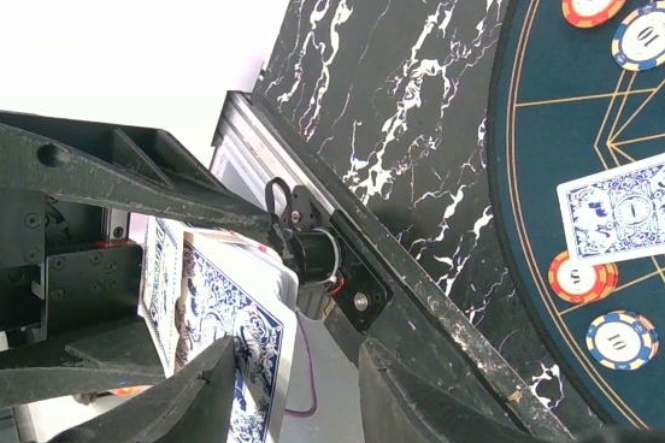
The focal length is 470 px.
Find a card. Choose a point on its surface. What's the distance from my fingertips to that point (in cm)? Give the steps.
Where the fingertips would meet: at (295, 348), depth ≈ 14.9 cm
Card: at (625, 211), depth ≈ 31.9 cm
Forward = object depth − fingertip depth = 31.9 − 14.9 = 17.0 cm
Right of the fingertips ≈ 22.4 cm
Down from the fingertips ≈ -7.0 cm
Straight-line distance = √(forward² + right² + down²) = √(17.0² + 22.4² + (-7.0)²) = 29.0 cm
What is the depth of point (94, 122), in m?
0.20
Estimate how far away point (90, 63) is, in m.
0.57
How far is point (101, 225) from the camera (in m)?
0.23
